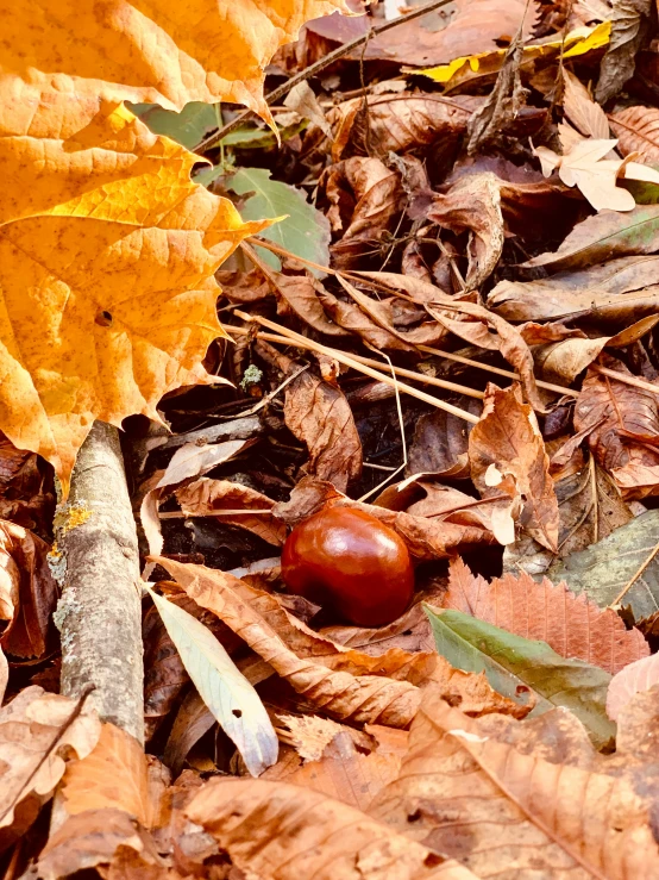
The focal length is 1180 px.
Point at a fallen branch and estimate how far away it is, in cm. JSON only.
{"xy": [101, 586], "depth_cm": 27.3}
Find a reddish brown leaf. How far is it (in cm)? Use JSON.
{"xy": [547, 617], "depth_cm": 27.4}
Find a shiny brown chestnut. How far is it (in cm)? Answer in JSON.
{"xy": [350, 566], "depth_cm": 28.5}
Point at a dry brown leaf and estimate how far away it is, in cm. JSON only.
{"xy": [286, 662], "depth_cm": 26.8}
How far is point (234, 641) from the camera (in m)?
0.284
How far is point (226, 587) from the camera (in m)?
0.284
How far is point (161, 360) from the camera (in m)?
0.293
